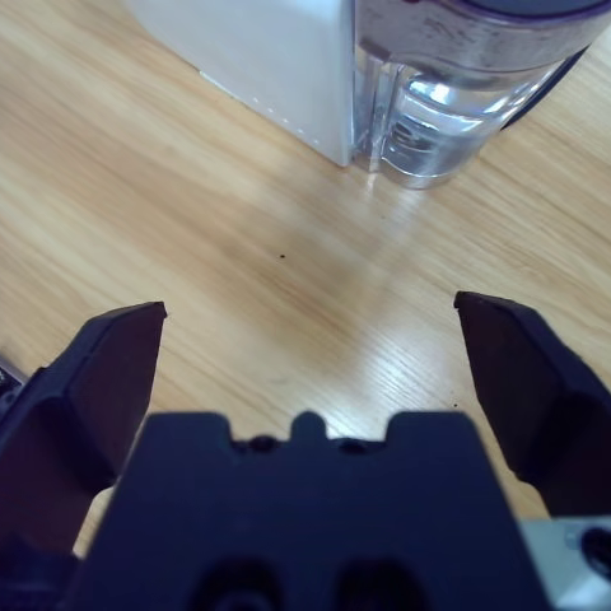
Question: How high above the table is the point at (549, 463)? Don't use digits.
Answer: Eighteen centimetres.

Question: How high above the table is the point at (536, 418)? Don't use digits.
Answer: Nineteen centimetres.

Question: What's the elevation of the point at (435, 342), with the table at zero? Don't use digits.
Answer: Zero centimetres.

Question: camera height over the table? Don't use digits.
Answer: Twenty-seven centimetres.

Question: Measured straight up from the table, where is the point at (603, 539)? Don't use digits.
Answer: Twenty-two centimetres.

